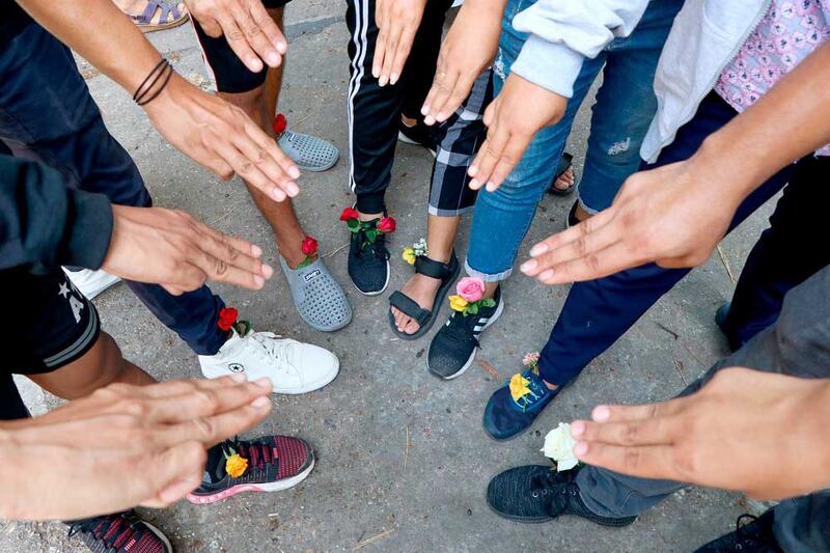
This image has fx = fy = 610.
- the gray rubber clog @ (317, 297) est. width: 10.0 cm
- the pink and black running shoe @ (253, 467) measured width: 8.8 cm
- the white sneaker @ (273, 362) width, estimated: 10.8 cm
